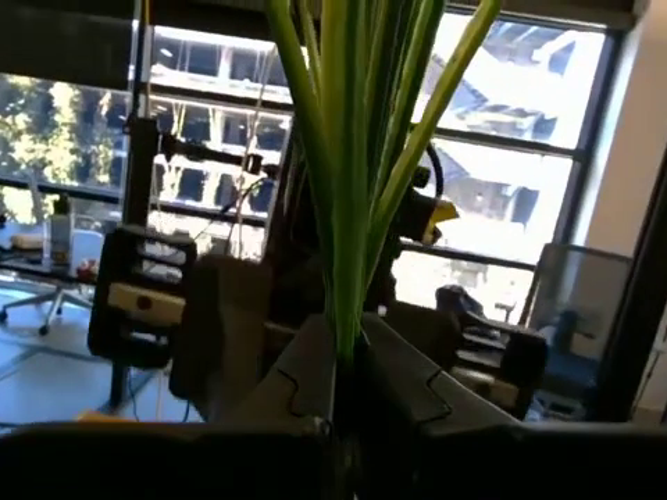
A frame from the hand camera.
quick check: the spot at pixel column 111, row 247 or the spot at pixel column 495, row 142 closer to cam?
the spot at pixel column 111, row 247

How far away from the viewer does the spot at pixel column 84, row 325 sit?
3.14 metres

Tell me the distance from the camera to the spot at pixel column 49, row 188.
3.25 metres

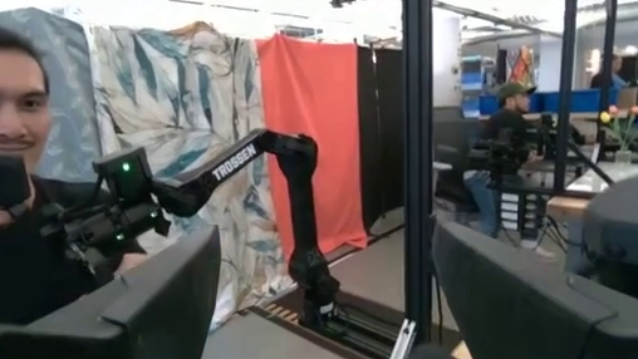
quick check: the spot at pixel column 531, row 358 or the spot at pixel column 245, row 290 closer to cam?
the spot at pixel column 531, row 358

How far away from the viewer does the spot at pixel column 560, row 217 sit?
1.76 metres

Tell me the distance from the camera to the spot at pixel column 143, row 84.
2.05 metres

